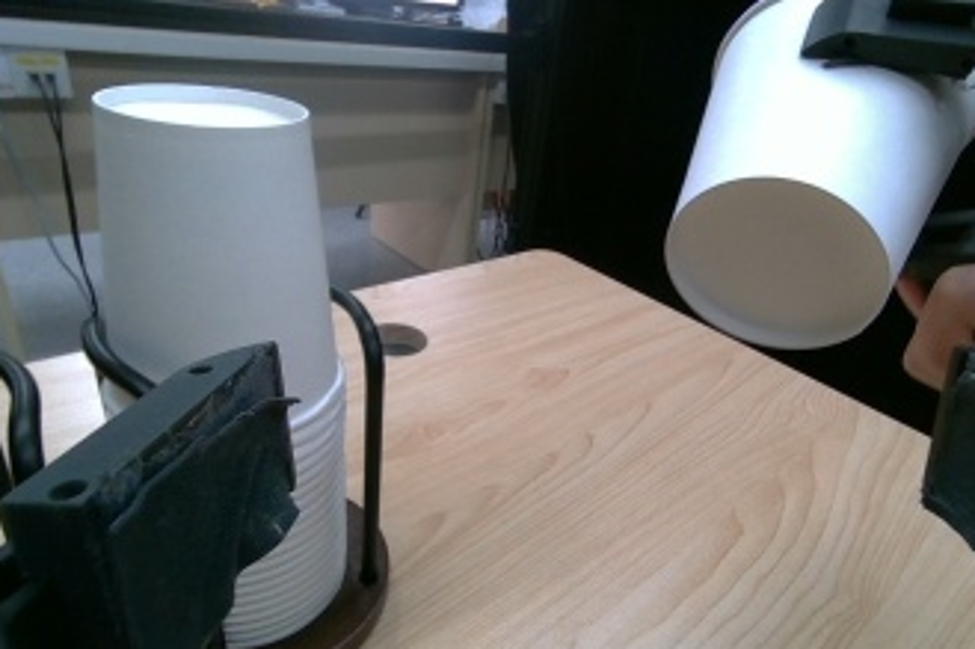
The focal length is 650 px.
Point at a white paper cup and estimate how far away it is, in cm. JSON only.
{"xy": [831, 140], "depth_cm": 14.0}
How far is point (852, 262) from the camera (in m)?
0.142
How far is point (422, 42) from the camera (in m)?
1.312
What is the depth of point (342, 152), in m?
1.622
